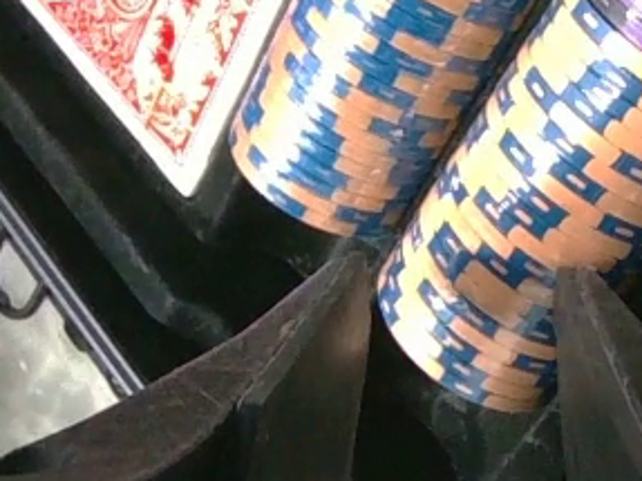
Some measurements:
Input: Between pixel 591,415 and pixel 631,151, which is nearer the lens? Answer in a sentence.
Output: Between pixel 591,415 and pixel 631,151, the nearer to the camera turns out to be pixel 591,415.
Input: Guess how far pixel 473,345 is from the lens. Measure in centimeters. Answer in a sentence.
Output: The z-distance from the camera to pixel 473,345 is 16.1 centimeters.
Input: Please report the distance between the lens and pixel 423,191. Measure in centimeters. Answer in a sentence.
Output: The z-distance from the camera to pixel 423,191 is 18.2 centimeters.
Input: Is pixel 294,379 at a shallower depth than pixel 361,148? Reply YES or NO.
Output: YES
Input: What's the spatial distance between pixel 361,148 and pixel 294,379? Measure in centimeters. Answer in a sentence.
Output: From pixel 361,148 to pixel 294,379 it is 7.9 centimeters.
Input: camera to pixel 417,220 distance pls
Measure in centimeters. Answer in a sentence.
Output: Pixel 417,220 lies at roughly 16.9 centimeters from the camera.
